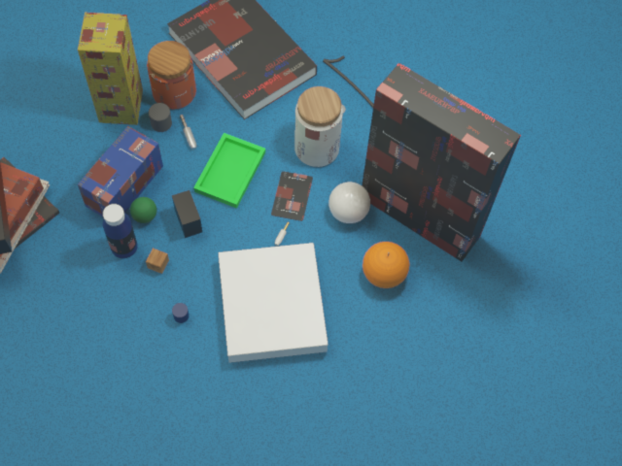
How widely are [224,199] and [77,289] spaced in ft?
0.90

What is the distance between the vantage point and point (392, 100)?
1366 millimetres

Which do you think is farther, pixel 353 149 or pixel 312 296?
pixel 353 149

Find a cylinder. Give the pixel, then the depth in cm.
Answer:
(180, 313), 151.9 cm

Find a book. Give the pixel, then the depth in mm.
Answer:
[243,52], 1739 mm

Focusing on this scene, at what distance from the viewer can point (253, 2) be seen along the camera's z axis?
1.79 m

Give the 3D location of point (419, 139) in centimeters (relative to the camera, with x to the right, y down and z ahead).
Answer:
(15.2, -13.2, 139.8)

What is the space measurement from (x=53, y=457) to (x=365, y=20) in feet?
3.06

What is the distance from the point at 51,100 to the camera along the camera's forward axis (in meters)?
1.72

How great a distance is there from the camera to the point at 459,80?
175.9cm

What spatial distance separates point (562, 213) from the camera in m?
1.64

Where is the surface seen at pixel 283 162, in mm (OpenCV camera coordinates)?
(-47, -119, 1673)

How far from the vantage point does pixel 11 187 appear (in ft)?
5.16

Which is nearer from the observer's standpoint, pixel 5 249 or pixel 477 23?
pixel 5 249

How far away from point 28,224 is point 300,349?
0.49m

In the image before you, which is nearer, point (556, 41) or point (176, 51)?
point (176, 51)

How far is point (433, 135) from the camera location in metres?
1.37

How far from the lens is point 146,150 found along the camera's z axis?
1590 millimetres

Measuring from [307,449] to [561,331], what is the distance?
0.44 meters
